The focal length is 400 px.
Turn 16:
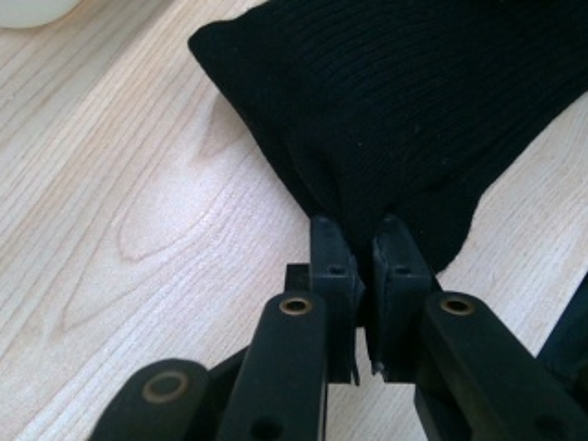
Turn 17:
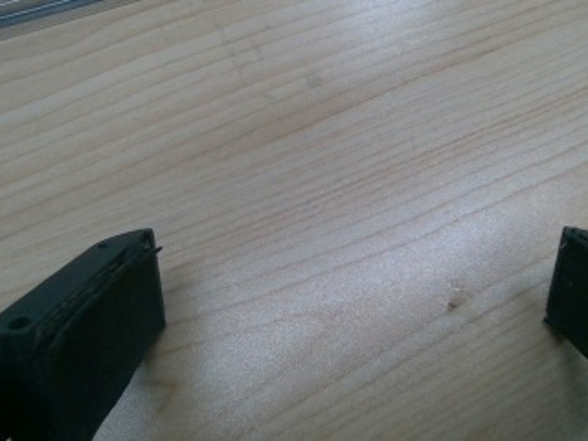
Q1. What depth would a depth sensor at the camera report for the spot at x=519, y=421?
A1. Looks like 8.5 cm.

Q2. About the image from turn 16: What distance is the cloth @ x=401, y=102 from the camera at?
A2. Roughly 10.6 cm from the viewpoint.

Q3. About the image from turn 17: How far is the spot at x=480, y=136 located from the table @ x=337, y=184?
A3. 4.7 cm

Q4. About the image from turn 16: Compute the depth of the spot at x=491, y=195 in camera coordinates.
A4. Maybe 13.6 cm.

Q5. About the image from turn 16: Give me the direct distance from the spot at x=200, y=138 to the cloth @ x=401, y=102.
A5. Estimated: 6.9 cm.

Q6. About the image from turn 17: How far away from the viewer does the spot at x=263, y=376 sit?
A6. Its depth is about 9.3 cm.

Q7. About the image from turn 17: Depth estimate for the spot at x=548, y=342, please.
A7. Looks like 9.2 cm.

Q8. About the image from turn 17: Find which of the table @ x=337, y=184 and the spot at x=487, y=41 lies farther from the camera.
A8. The spot at x=487, y=41 is the farther one.

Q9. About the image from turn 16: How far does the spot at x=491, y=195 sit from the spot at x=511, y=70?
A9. The distance is about 4.1 cm.

